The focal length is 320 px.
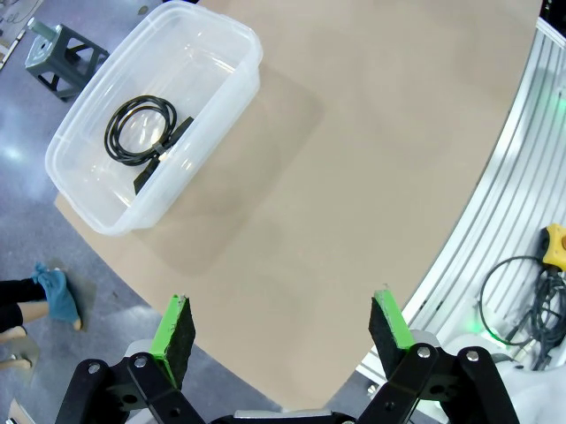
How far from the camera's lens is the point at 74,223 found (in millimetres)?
501

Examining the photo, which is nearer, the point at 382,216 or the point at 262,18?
the point at 382,216

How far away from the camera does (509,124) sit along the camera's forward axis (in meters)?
0.56

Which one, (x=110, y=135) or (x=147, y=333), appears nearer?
(x=110, y=135)

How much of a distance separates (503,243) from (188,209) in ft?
1.96

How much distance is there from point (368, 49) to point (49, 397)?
2.40m

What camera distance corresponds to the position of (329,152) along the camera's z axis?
45.3 cm

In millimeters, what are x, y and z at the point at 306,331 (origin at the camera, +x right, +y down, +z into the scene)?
(35, 159, 428)

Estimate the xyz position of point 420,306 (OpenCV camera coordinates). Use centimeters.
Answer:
(26.2, 16.5, 55.0)

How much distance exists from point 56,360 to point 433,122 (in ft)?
7.02

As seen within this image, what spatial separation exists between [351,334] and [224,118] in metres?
0.35

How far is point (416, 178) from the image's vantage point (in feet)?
1.42

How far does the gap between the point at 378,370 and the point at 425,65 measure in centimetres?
55.6

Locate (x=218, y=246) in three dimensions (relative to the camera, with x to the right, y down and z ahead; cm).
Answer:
(-9.1, 4.2, 45.9)

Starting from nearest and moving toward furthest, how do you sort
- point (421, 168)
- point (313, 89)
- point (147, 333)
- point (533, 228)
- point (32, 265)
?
point (421, 168), point (313, 89), point (533, 228), point (147, 333), point (32, 265)

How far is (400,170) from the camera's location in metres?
0.44

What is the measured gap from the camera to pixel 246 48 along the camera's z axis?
1.310 feet

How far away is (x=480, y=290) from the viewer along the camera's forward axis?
535mm

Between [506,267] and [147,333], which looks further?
[147,333]

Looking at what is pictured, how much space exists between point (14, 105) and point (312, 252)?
259.8cm

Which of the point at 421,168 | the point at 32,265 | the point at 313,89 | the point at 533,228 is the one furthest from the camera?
the point at 32,265

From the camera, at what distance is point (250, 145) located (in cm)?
47.0

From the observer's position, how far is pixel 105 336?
1.42m
